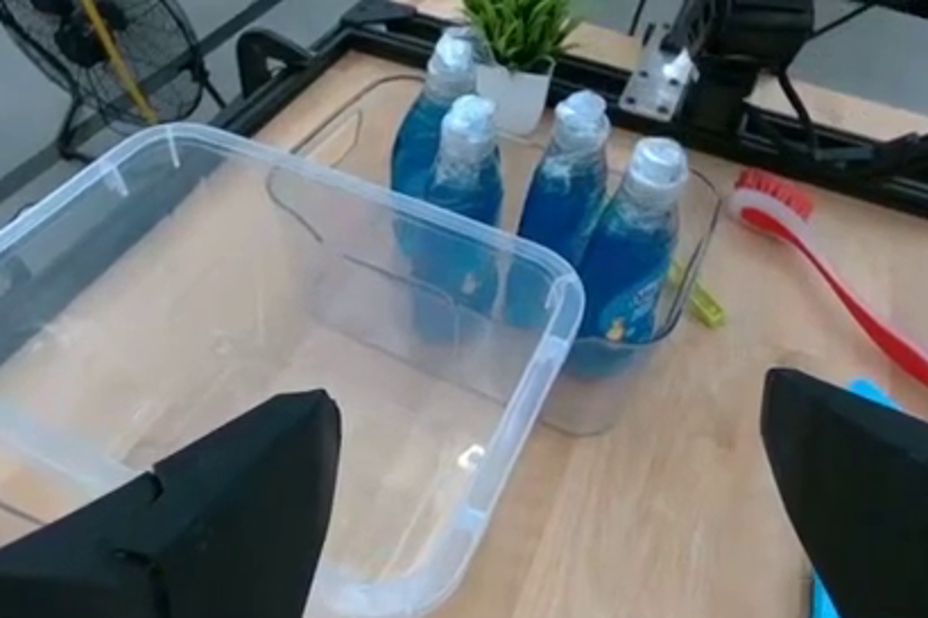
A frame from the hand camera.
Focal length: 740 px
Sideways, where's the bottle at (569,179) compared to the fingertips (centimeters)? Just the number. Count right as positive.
4.2
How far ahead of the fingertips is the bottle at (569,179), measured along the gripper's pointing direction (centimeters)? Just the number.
32.3
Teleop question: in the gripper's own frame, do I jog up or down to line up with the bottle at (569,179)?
down
